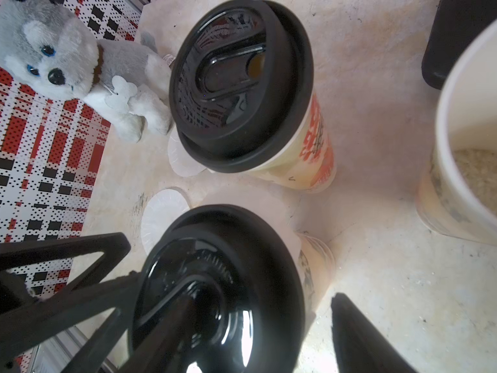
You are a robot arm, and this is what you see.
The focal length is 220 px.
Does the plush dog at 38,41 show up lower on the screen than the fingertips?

no

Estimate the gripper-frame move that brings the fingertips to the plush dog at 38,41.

28.0 cm to the left, 12.2 cm up, 25.3 cm forward

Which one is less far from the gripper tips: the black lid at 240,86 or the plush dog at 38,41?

the black lid

